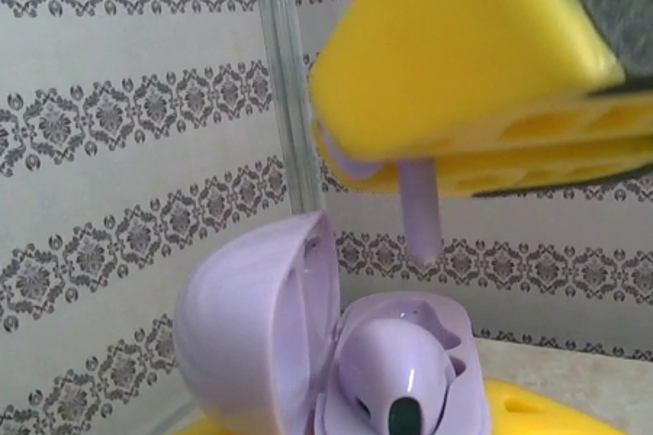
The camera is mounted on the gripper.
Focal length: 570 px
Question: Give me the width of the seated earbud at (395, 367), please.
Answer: 0.5 inches

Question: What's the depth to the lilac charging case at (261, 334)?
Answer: 2.4 inches

